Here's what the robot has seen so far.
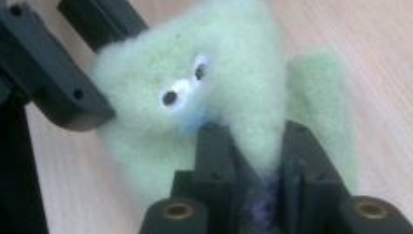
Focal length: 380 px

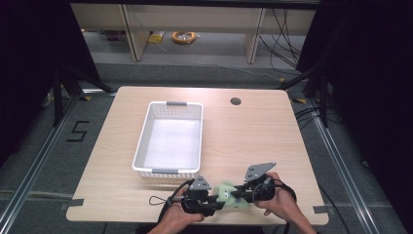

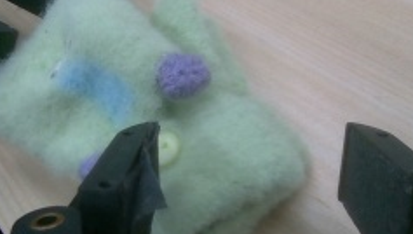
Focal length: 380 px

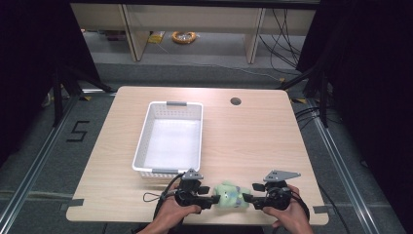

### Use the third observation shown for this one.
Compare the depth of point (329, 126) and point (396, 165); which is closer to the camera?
point (396, 165)

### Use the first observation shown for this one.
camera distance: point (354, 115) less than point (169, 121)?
nope

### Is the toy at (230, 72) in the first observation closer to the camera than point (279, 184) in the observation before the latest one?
yep

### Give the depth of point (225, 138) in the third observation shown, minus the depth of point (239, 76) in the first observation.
0.043 meters

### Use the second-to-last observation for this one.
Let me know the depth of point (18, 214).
0.166 meters

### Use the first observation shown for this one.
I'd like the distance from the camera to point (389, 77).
0.158 meters

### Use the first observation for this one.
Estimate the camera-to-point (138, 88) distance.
0.098 meters

